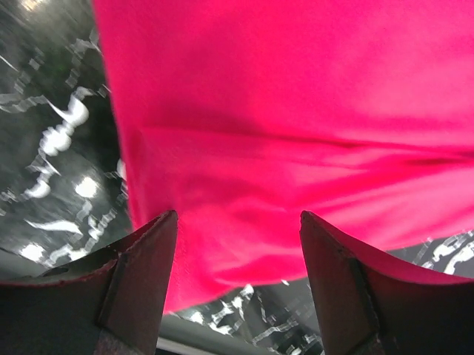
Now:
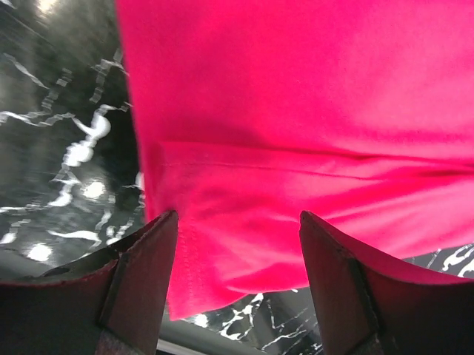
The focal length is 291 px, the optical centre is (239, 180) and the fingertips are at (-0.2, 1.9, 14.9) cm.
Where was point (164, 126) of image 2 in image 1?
[145, 113]
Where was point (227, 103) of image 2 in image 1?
[217, 91]
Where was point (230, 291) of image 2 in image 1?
[219, 283]
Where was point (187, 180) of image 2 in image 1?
[171, 169]
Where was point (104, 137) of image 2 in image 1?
[82, 124]
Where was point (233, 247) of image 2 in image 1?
[221, 239]
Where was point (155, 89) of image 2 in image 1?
[134, 72]
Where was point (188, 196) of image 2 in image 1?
[174, 186]
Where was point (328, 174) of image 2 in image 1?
[317, 162]
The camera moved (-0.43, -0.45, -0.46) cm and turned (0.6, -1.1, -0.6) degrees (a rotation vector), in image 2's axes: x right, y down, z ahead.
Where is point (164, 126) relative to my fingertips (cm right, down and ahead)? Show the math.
In image 1: (145, 113)
Lens distortion: small
With the camera's turn undone = (145, 113) rotated by (-0.6, 1.1, 0.6) degrees = (152, 116)
Disparity in x = 152 − 164 = -12 px
Pixels from centre = 152 − 239 = -87 px
Depth = (focal length × move right − pixels from centre × move ahead) ÷ disparity = (291 × (-0.43) − (-87) × (-0.46)) ÷ (-12) = (-125.13 − 40.02) ÷ (-12) = -165.15 ÷ (-12) = 13.8 cm
Right of the camera = (x − centre x) × depth ÷ focal length = (164 − 239) × 13.8 ÷ 291 = -3.6 cm
Down from the camera = (y − centre y) × depth ÷ focal length = (126 − 180) × 13.8 ÷ 291 = -2.6 cm
From the fingertips = (right, down, depth) − fingertips = (-3.6, -2.6, 13.8) − (-0.2, 1.9, 14.9) = (-3.4, -4.5, -1.1) cm
Would closing now pinch that exact spot? no
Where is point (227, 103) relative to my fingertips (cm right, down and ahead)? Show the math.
In image 1: (217, 91)
Lens distortion: small
With the camera's turn undone = (217, 91) rotated by (-0.6, 1.1, 0.6) degrees = (224, 94)
Disparity in y = 94 − 103 = -9 px, too small to triangulate
Depth ≈ 14.2 cm
Right of the camera = (x − centre x) × depth ÷ focal length = (227 − 239) × 14.2 ÷ 291 = -0.6 cm
Down from the camera = (y − centre y) × depth ÷ focal length = (103 − 180) × 14.2 ÷ 291 = -3.8 cm
From the fingertips = (right, down, depth) − fingertips = (-0.6, -3.8, 14.2) − (-0.2, 1.9, 14.9) = (-0.4, -5.7, -0.7) cm
Would closing now pinch that exact spot? no
